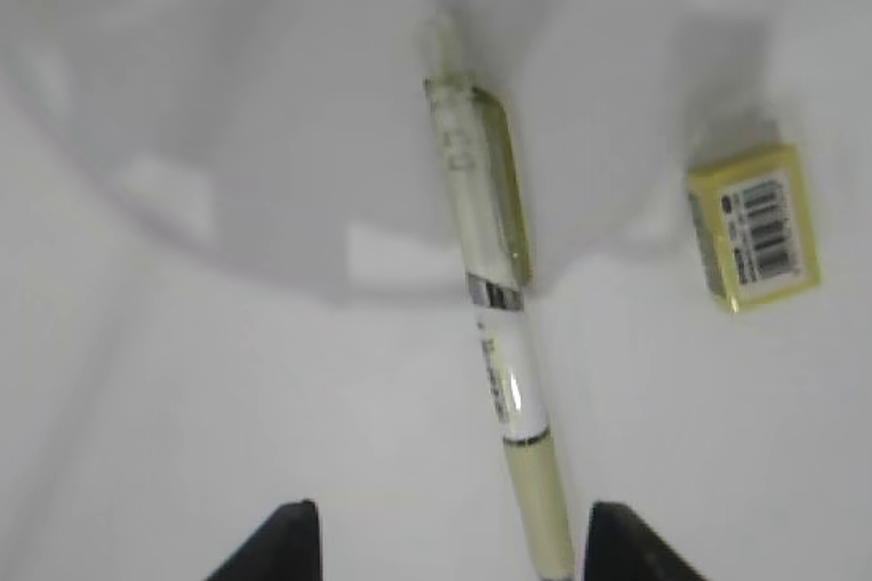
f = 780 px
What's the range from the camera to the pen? About 16.6 cm.
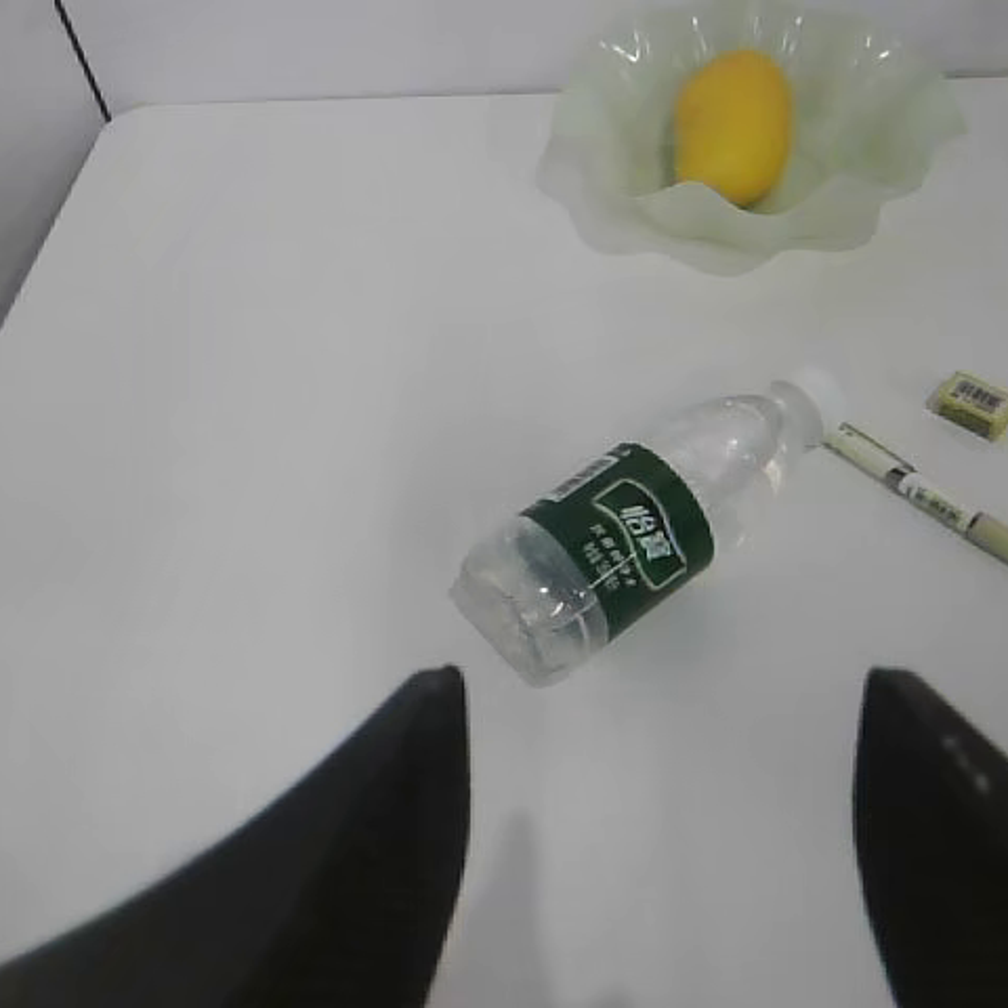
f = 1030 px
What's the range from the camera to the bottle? About 37.1 cm.
